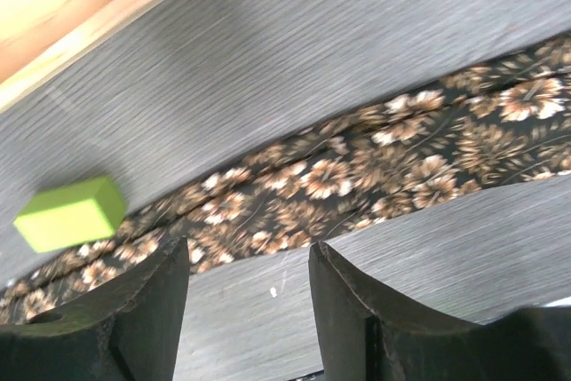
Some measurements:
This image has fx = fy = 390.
Robot, how far forward along the gripper's pointing direction is the small lime-green block at (73, 215) from your fingertips? Answer in a sentence. The approach depth from the fingertips to the small lime-green block at (73, 215) is about 4.2 cm.
